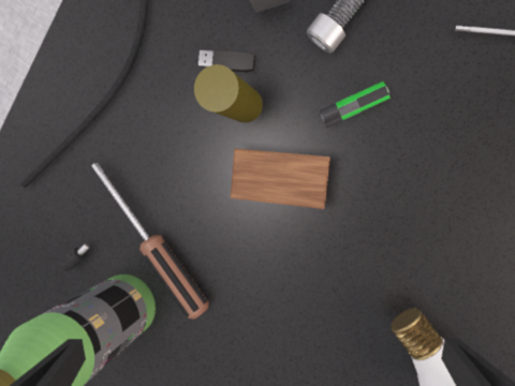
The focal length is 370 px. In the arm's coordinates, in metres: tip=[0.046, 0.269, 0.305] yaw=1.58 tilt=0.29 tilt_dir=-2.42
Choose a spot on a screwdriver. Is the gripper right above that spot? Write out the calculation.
Screwdriver: pixel (163, 261)
Going straight down, the gripper lands at: (313, 219)
Error right in the picture ≈ -0.120 m
Error up in the picture ≈ -0.035 m
Picture right, in the arm's axes = (cos(yaw), sin(yaw)) = (cos(1.58), sin(1.58)) = (-0.009, 1.000)
Picture up, in the arm's axes = (-sin(yaw), cos(yaw)) = (-1.000, -0.009)
Move = error right × picture right + error up × picture up = -0.120 × (-0.009, 1.000) + (-0.035) × (-1.000, -0.009) = (0.036, -0.120) m
New position = tip + move = (0.046, 0.269) + (0.036, -0.120) = (0.082, 0.149) m
Distance to move = √(0.036² + (-0.120)²) = 0.125 m
Lined up (within 0.02 m)? 0.125 ≥ 0.02, so no
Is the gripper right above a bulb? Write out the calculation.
Bulb: pixel (422, 347)
Going straight down, the gripper lands at: (313, 219)
Error right in the picture ≈ 0.078 m
Error up in the picture ≈ -0.083 m
Picture right, in the arm's axes = (cos(yaw), sin(yaw)) = (cos(1.58), sin(1.58)) = (-0.009, 1.000)
Picture up, in the arm's axes = (-sin(yaw), cos(yaw)) = (-1.000, -0.009)
Move = error right × picture right + error up × picture up = 0.078 × (-0.009, 1.000) + (-0.083) × (-1.000, -0.009) = (0.082, 0.079) m
New position = tip + move = (0.046, 0.269) + (0.082, 0.079) = (0.128, 0.348) m
Distance to move = √(0.082² + 0.079²) = 0.114 m
Lined up (within 0.02 m)? 0.114 ≥ 0.02, so no
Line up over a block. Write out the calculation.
Block: pixel (280, 178)
Going straight down, the gripper lands at: (313, 219)
Error right in the picture ≈ -0.023 m
Error up in the picture ≈ 0.034 m
Picture right, in the arm's axes = (cos(yaw), sin(yaw)) = (cos(1.58), sin(1.58)) = (-0.009, 1.000)
Picture up, in the arm's axes = (-sin(yaw), cos(yaw)) = (-1.000, -0.009)
Move = error right × picture right + error up × picture up = -0.023 × (-0.009, 1.000) + 0.034 × (-1.000, -0.009) = (-0.034, -0.023) m
New position = tip + move = (0.046, 0.269) + (-0.034, -0.023) = (0.012, 0.246) m
Distance to move = √((-0.034)² + (-0.023)²) = 0.041 m
Lined up to begin with (within 0.02 m)? 0.041 ≥ 0.02, so no
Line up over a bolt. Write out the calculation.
Bolt: pixel (333, 25)
Going straight down, the gripper lands at: (313, 219)
Error right in the picture ≈ 0.013 m
Error up in the picture ≈ 0.142 m
Picture right, in the arm's axes = (cos(yaw), sin(yaw)) = (cos(1.58), sin(1.58)) = (-0.009, 1.000)
Picture up, in the arm's axes = (-sin(yaw), cos(yaw)) = (-1.000, -0.009)
Move = error right × picture right + error up × picture up = 0.013 × (-0.009, 1.000) + 0.142 × (-1.000, -0.009) = (-0.142, 0.012) m
New position = tip + move = (0.046, 0.269) + (-0.142, 0.012) = (-0.096, 0.281) m
Distance to move = √((-0.142)² + 0.012²) = 0.143 m
Lined up to begin with (within 0.02 m)? 0.143 ≥ 0.02, so no
